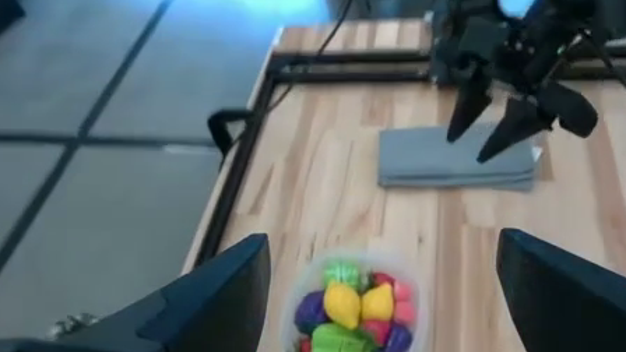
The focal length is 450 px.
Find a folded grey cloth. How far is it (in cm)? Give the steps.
Position in the image: (460, 157)
Endpoints: (380, 151), (540, 156)
Apparent size = √((540 − 380)² + (156 − 151)²) = 160 px
Physical size ≈ 24.4 cm
Distance from the camera = focal length × physical size ÷ apparent size = 450 × 24.4 ÷ 160 = 68.6 cm
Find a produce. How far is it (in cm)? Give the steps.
Position in the image: (350, 321)
Endpoints: (342, 284), (342, 324)
Apparent size = 324 − 284 = 40 px
Physical size ≈ 4.6 cm
Distance from the camera = focal length × physical size ÷ apparent size = 450 × 4.6 ÷ 40 = 51.8 cm
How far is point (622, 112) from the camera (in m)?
0.723
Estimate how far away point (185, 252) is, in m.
1.696
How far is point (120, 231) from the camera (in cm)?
180.1
